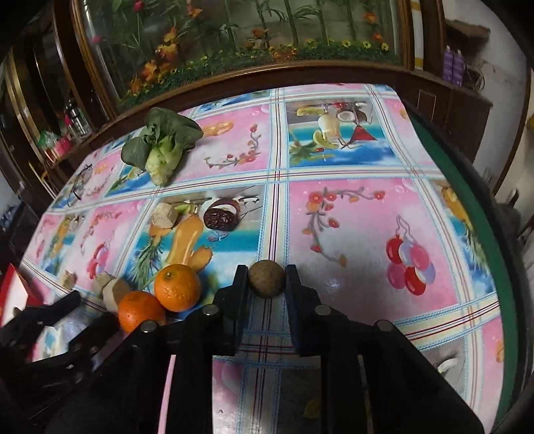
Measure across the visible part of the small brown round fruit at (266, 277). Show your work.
True size ≈ 2.3 cm
Opposite edges: (266, 259), (266, 298)
Size in the image = 298 − 259 = 39 px
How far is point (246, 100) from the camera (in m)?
0.265
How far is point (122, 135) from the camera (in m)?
1.023
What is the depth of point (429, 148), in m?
0.181
